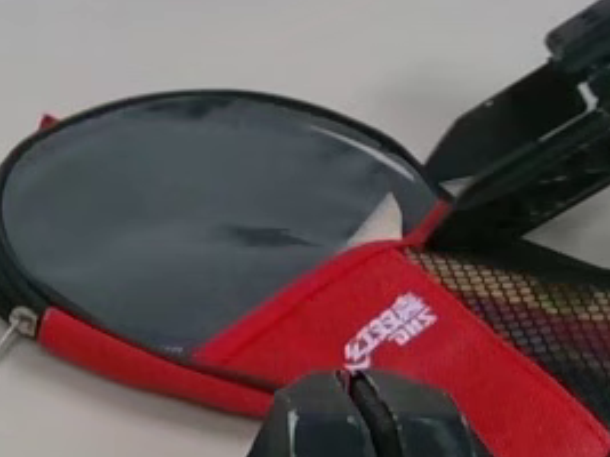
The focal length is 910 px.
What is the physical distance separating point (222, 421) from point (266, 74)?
252 mm

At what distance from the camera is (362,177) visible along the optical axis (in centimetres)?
38.1

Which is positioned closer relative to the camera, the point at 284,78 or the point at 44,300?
the point at 44,300

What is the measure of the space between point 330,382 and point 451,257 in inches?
9.43

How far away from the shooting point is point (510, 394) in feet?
0.868

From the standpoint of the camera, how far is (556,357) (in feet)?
0.916

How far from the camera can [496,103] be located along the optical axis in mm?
347

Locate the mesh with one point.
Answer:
(581, 321)

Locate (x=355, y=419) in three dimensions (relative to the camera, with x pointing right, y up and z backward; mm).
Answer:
(4, -16, -76)

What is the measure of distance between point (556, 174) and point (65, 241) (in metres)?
0.178

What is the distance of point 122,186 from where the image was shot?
365 mm

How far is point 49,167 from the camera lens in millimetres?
372

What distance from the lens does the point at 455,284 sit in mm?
308

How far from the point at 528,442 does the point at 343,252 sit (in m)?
0.105

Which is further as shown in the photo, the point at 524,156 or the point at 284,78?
the point at 284,78

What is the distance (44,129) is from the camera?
0.395 m

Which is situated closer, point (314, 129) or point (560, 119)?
point (560, 119)

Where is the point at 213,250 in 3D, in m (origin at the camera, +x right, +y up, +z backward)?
(-0.034, -0.008, -0.335)
